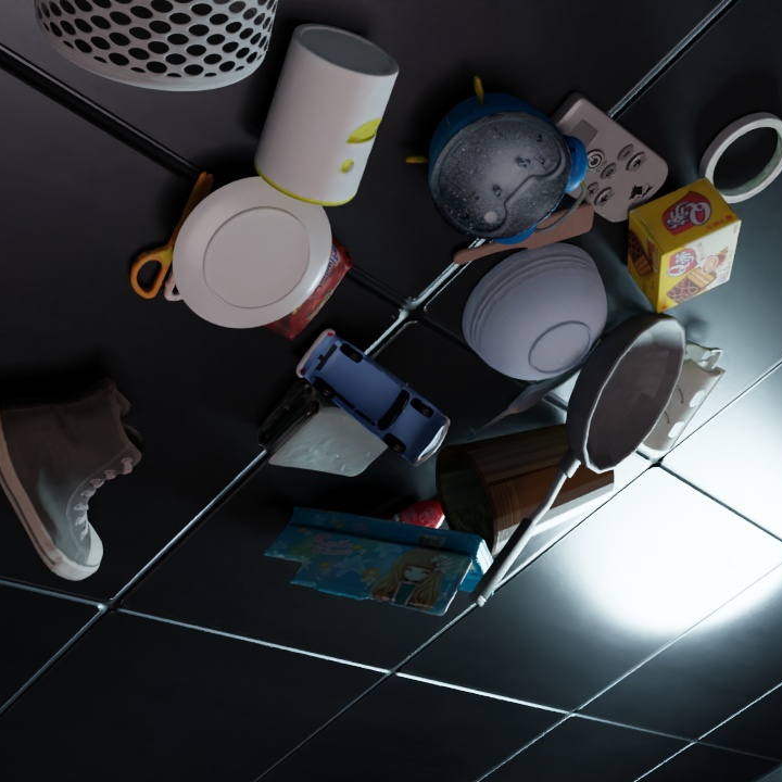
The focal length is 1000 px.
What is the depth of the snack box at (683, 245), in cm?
96.8
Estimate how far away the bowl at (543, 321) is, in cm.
98.9
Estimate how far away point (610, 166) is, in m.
0.89
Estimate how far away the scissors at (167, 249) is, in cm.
81.7
